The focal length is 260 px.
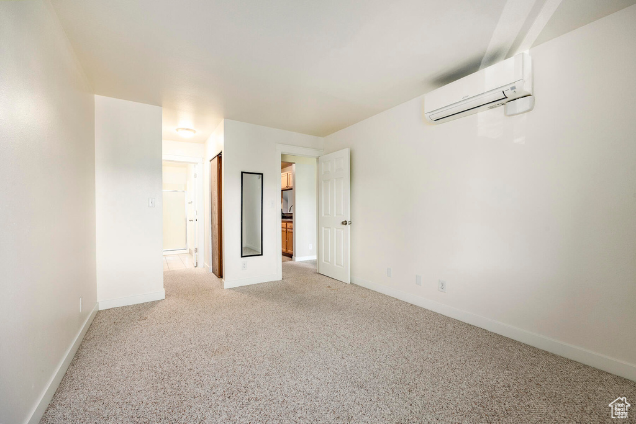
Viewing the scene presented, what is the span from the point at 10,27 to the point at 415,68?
2677 mm

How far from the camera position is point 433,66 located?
7.98 ft

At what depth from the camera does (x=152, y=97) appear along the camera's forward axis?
3039 millimetres

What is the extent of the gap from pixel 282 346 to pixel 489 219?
7.15 ft

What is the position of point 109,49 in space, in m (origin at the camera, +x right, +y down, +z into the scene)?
(-1.70, -1.32, 2.15)

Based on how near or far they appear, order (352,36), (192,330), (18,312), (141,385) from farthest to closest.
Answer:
(192,330)
(352,36)
(141,385)
(18,312)

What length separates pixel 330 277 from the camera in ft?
14.5

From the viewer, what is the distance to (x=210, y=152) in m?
4.57

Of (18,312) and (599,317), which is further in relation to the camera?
(599,317)

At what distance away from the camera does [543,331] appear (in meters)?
2.14

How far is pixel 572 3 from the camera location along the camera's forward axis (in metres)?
1.70

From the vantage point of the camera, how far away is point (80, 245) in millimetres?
2324

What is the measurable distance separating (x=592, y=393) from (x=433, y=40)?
2.61 meters

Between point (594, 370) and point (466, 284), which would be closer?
point (594, 370)

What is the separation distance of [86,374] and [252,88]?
110 inches

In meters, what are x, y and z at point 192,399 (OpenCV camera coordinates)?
(-0.74, 1.11, 1.56)

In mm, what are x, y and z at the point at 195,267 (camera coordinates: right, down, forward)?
(-2424, 1098, 5254)

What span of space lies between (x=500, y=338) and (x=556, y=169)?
1.48 m

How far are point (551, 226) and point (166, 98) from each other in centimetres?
400

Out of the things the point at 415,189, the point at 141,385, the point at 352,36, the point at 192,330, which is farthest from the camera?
the point at 415,189

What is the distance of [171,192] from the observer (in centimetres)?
724

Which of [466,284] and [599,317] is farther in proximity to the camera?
[466,284]

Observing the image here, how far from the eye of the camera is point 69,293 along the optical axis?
78.2 inches
